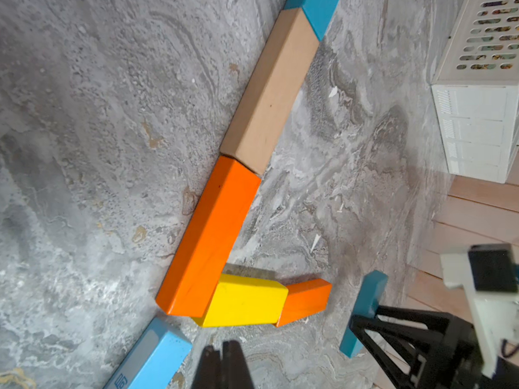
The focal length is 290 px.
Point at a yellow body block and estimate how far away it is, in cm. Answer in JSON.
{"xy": [247, 299], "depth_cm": 20.4}
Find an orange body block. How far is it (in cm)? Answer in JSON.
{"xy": [192, 276], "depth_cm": 16.4}
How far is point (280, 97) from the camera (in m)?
0.175
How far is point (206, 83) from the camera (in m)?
0.155
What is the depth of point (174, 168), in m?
0.155
